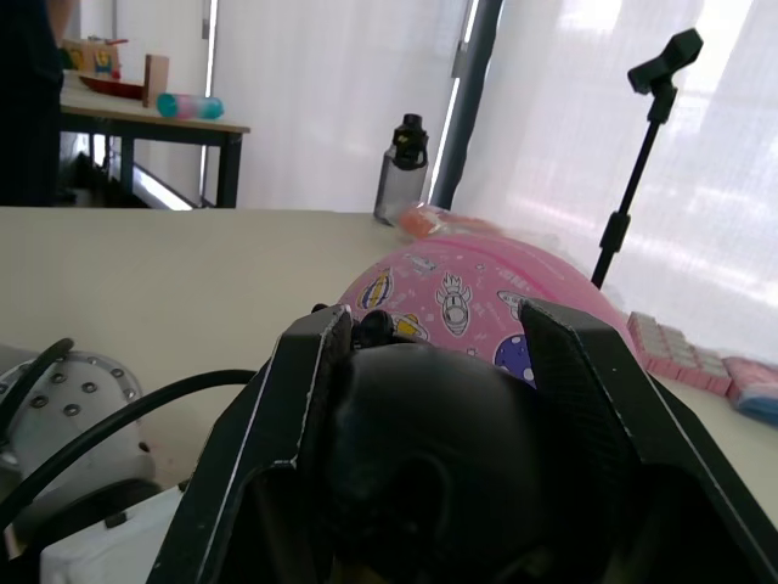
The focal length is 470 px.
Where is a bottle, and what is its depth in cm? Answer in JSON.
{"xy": [404, 169], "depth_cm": 89.6}
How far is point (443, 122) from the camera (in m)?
1.128
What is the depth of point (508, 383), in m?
0.077
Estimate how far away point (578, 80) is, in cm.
89.1
